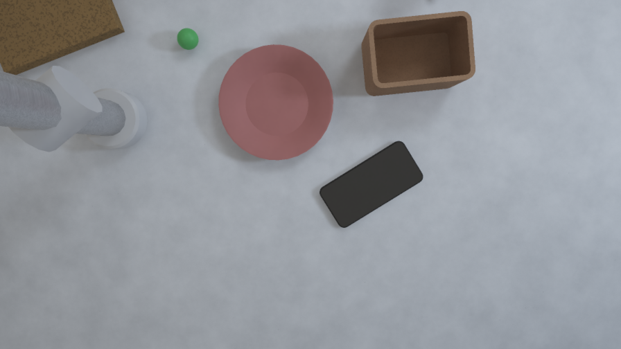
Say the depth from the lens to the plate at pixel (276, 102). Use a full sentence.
The image puts the plate at pixel (276, 102) at a depth of 0.607 m.

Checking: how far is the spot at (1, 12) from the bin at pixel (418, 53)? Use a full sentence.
Measured in 3D, the distance from the spot at (1, 12) to the bin at pixel (418, 53) is 0.611 m.

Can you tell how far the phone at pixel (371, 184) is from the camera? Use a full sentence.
The image puts the phone at pixel (371, 184) at a depth of 0.609 m.

